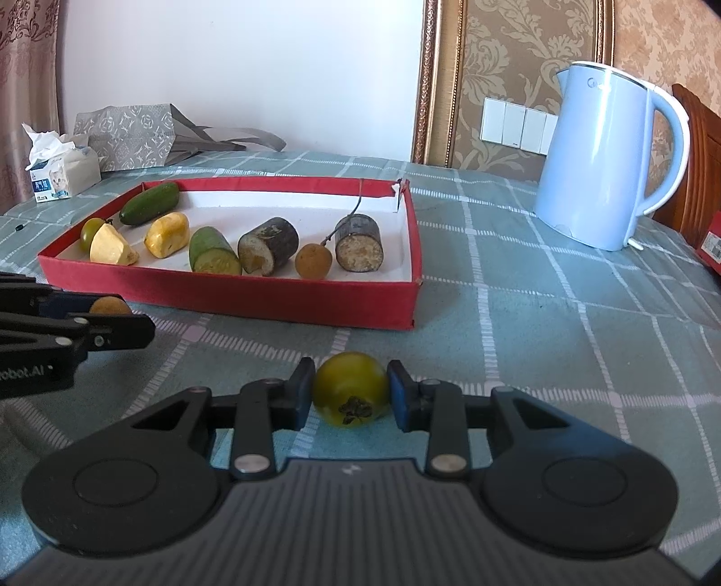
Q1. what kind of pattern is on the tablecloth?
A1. pale crisscrossing lines

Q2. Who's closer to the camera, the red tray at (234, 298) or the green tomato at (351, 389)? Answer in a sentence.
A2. In the comparison between the red tray at (234, 298) and the green tomato at (351, 389), the closer to the camera is the green tomato.

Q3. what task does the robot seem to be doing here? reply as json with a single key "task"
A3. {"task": "moving fruit and veg between the table and the shallow box"}

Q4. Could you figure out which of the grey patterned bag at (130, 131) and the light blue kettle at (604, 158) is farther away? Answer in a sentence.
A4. Of the grey patterned bag at (130, 131) and the light blue kettle at (604, 158), the more distant from the viewpoint is the grey patterned bag.

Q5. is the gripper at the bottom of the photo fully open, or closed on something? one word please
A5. closed

